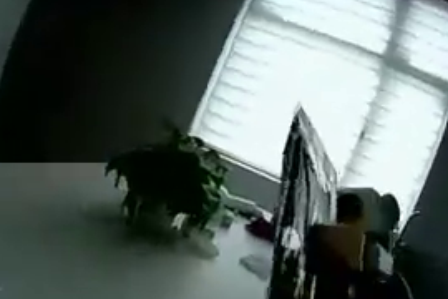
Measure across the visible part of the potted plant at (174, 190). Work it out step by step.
Physical span ≈ 32.9 cm
Edges: (149, 145), (197, 230)
Apparent span = √((197 - 149)² + (230 - 145)²) = 98 px
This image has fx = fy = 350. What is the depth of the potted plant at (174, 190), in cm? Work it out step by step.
Depth = focal length · physical span / apparent span = 350 · 32.9 / 98 = 117.5 cm
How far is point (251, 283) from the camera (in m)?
1.041
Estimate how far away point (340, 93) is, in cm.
246.6
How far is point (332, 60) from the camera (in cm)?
248.8
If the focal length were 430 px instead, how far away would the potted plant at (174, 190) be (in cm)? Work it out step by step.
Depth = focal length · physical span / apparent span = 430 · 32.9 / 98 = 144.4 cm
